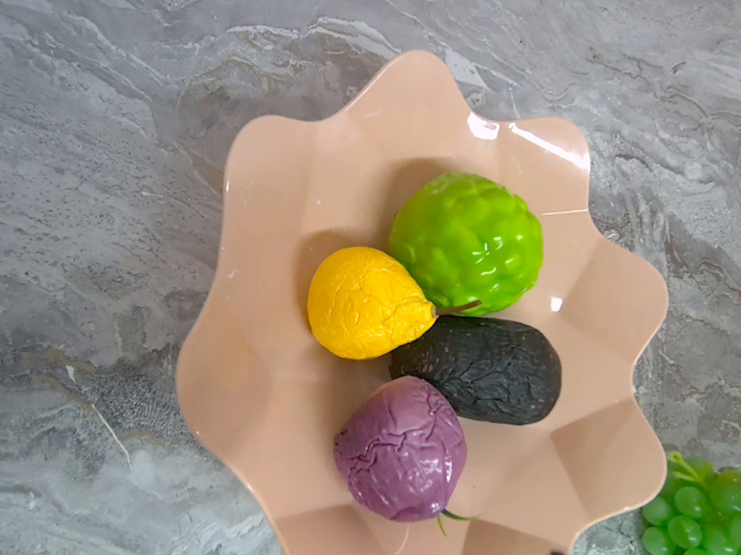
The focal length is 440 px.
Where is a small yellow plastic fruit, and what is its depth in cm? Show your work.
Location: (369, 307)
Opposite edges: (315, 338), (408, 272)
Size in the image = √((408 - 315)² + (338 - 272)²) = 114 px
Real size ≈ 5.1 cm
Depth = focal length · real size / size in the image = 440 · 5.1 / 114 = 19.7 cm
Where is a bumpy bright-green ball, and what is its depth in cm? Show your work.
Location: (465, 239)
Opposite edges: (423, 188), (518, 299)
Size in the image = √((518 - 423)² + (299 - 188)²) = 146 px
Real size ≈ 6.8 cm
Depth = focal length · real size / size in the image = 440 · 6.8 / 146 = 20.5 cm
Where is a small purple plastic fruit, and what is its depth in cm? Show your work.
Location: (399, 441)
Opposite edges: (366, 508), (442, 395)
Size in the image = √((442 - 366)² + (508 - 395)²) = 136 px
Real size ≈ 5.6 cm
Depth = focal length · real size / size in the image = 440 · 5.6 / 136 = 18.1 cm
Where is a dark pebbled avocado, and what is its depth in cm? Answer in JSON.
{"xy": [491, 362], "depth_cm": 21.6}
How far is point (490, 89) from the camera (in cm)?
31.5
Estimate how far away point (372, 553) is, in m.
0.195
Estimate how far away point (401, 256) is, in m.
0.217
